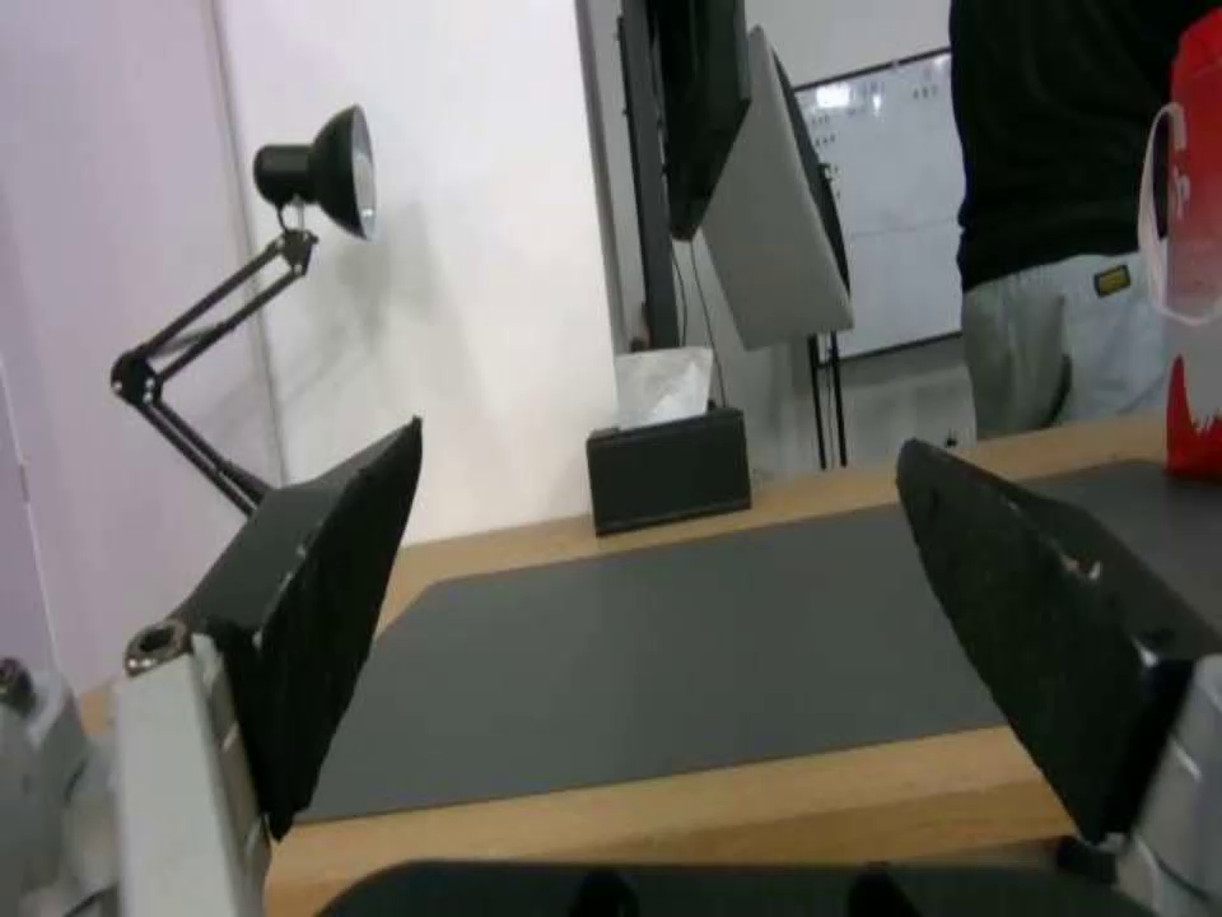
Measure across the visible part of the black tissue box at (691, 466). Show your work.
Real size ~ 19.4 cm
Edges: (591, 485), (746, 457)
Size in the image = sqrt((746 - 591)**2 + (485 - 457)**2) = 158 px
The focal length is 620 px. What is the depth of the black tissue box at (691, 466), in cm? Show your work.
Distance from the camera = focal length * real size / size in the image = 620 * 19.4 / 158 = 76.1 cm
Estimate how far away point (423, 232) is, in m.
0.940
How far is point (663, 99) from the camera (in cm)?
107.5
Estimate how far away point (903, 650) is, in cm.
37.6
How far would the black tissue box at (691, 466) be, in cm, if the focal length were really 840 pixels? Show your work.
Distance from the camera = focal length * real size / size in the image = 840 * 19.4 / 158 = 103.1 cm
